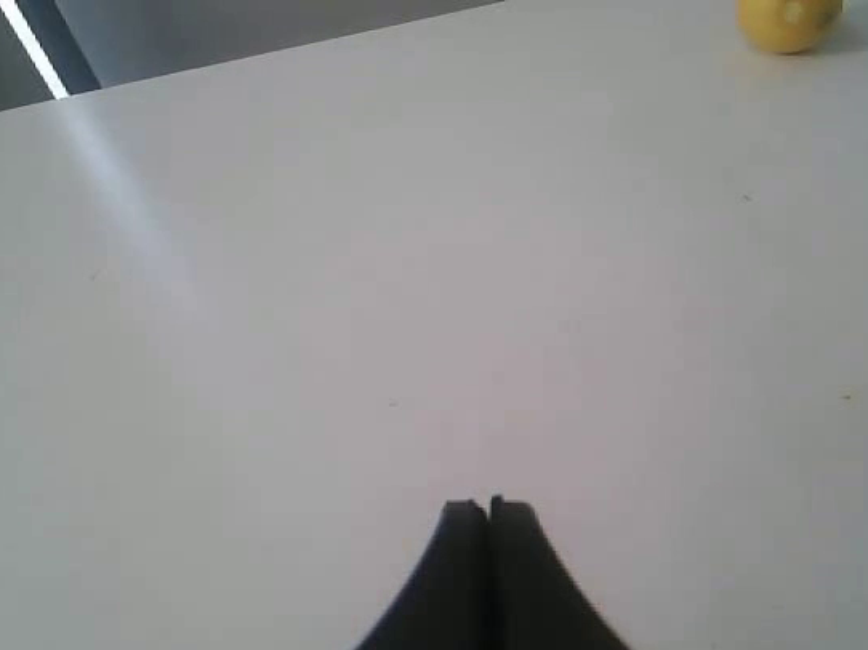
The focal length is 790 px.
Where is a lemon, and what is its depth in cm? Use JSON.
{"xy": [775, 24], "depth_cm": 47.2}
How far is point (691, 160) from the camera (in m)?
0.421
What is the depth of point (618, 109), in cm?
48.3
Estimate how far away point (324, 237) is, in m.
0.432
